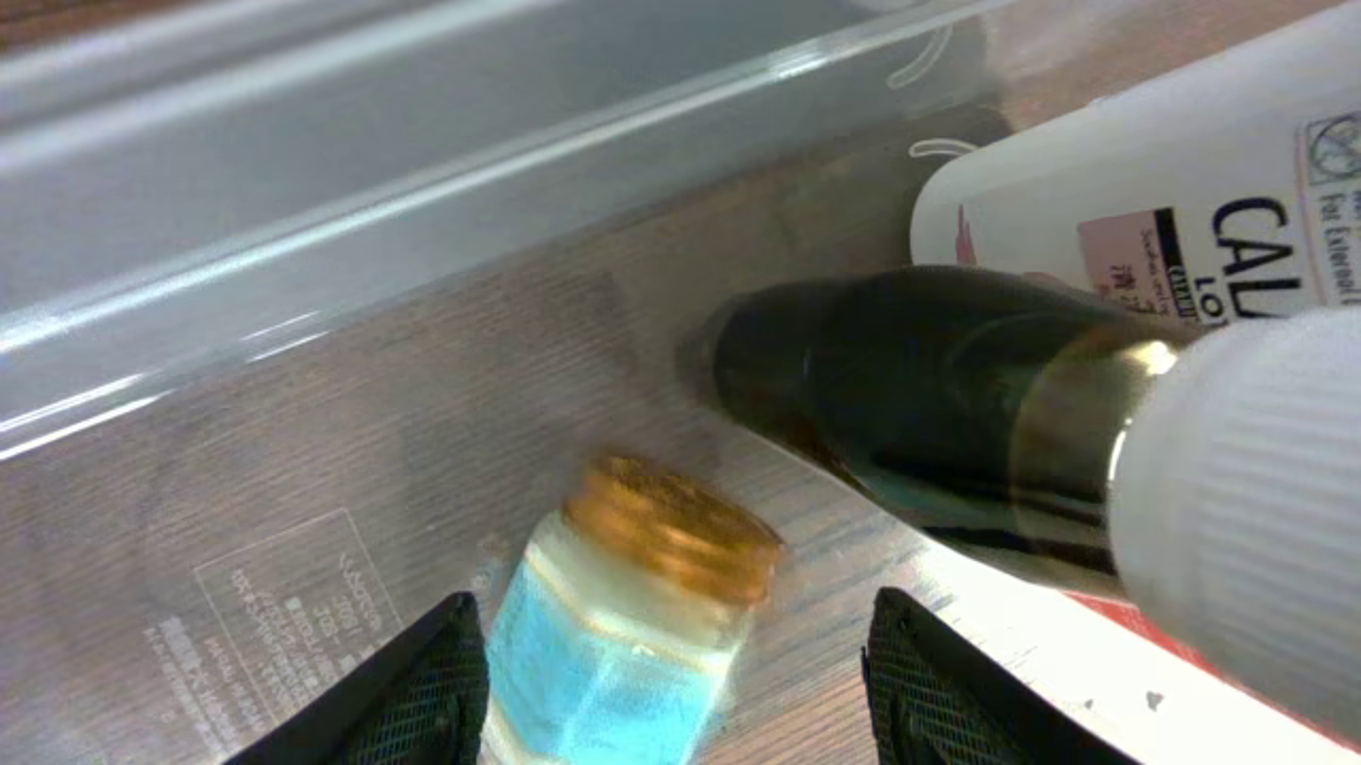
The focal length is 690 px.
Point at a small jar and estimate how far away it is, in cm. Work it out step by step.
Location: (641, 585)
Opposite edges: (512, 584), (723, 679)
Apparent size = sqrt((723 - 512)**2 + (679 - 584)**2) = 231 px
Real size ~ 4.4 cm
Distance = focal length * real size / apparent size = 690 * 4.4 / 231 = 13.1 cm
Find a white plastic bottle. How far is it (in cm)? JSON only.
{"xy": [1174, 200], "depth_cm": 8.8}
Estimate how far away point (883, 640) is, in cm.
8.9
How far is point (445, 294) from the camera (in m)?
0.135
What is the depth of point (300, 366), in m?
0.130
